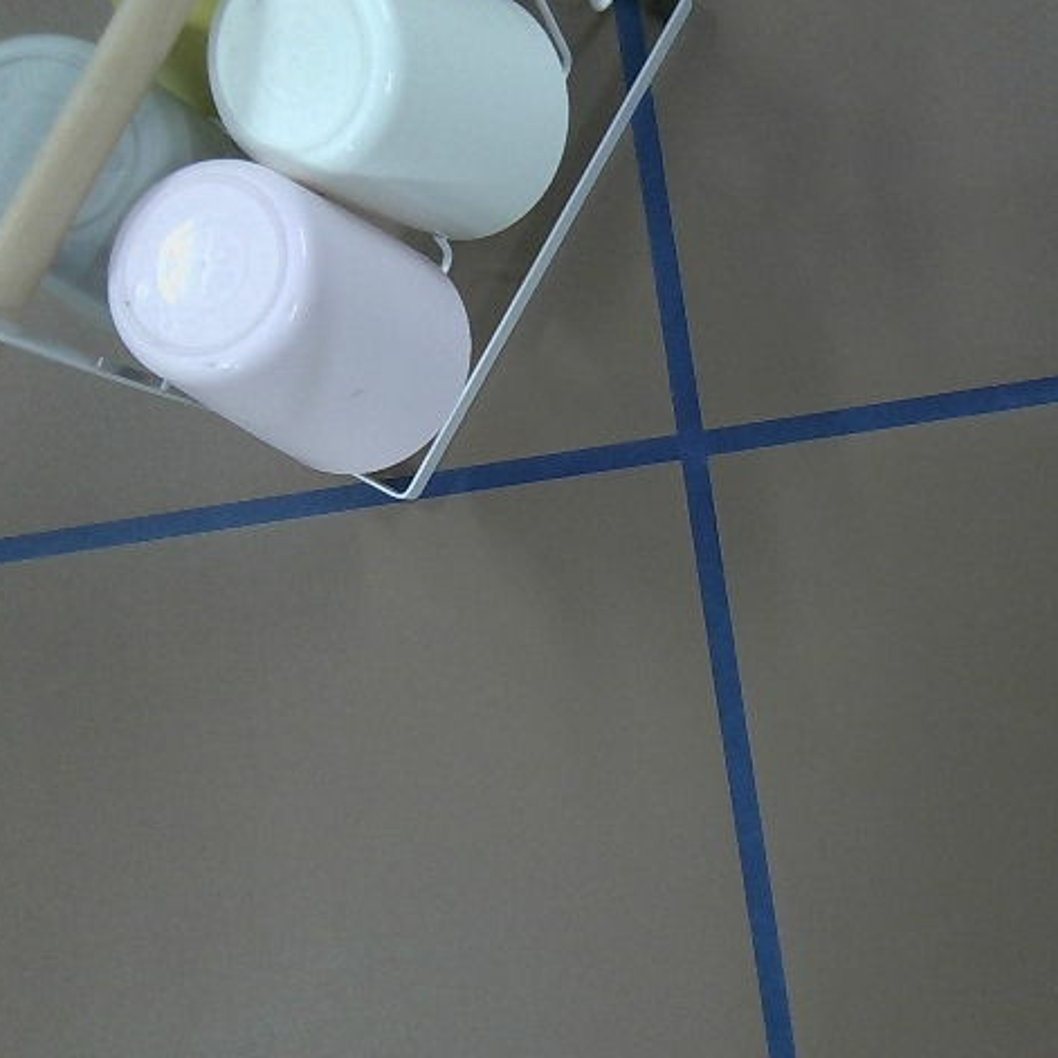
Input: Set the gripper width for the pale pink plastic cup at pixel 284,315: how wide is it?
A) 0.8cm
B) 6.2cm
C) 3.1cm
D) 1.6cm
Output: B
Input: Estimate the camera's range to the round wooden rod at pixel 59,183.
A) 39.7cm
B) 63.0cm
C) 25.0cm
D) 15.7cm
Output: C
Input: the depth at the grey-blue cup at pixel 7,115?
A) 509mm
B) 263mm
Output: B
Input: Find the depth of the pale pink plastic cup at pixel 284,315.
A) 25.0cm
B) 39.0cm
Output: A
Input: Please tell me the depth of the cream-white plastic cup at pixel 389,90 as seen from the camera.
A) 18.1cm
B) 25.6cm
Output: B
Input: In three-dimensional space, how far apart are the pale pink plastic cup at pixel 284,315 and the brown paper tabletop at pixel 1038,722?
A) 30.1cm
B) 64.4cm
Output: A
